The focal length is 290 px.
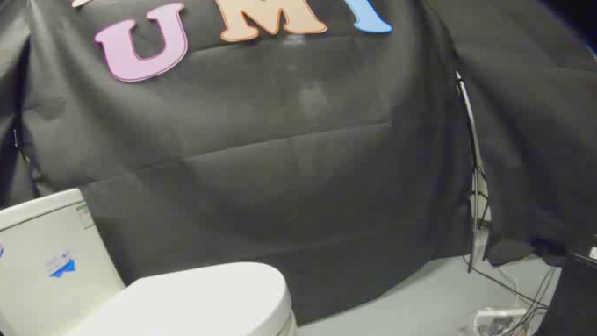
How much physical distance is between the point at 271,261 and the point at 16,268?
2.282ft

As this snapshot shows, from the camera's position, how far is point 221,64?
2.580 ft

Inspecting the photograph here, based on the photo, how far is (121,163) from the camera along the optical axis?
0.739 m

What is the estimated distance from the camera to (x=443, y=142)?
0.940 meters

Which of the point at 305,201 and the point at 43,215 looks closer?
the point at 43,215

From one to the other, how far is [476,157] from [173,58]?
1.135 meters

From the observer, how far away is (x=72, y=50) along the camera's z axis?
699mm

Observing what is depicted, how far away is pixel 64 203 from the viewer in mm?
493

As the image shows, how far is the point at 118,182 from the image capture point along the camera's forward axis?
2.417 feet

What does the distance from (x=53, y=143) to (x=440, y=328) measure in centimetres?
138.1

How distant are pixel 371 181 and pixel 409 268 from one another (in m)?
0.435

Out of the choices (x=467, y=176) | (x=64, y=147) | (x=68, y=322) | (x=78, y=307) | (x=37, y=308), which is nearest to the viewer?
(x=37, y=308)

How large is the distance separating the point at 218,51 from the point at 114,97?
346mm

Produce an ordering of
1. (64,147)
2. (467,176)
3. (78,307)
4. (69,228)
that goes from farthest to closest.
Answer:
(467,176)
(64,147)
(69,228)
(78,307)

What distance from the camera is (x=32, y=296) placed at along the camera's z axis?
0.307 meters

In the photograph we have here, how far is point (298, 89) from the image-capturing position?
831 millimetres

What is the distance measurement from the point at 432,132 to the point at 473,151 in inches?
9.40

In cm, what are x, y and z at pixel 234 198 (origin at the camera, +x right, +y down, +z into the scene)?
(-17.9, 9.8, 79.7)

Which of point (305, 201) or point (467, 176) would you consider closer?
point (305, 201)

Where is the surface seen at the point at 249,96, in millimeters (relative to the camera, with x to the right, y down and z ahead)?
(-128, -243, 804)

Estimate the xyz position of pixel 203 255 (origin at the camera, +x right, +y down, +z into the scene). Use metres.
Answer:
(-0.283, 0.296, 0.787)

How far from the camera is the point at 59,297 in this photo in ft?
1.201

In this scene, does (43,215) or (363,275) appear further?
(363,275)
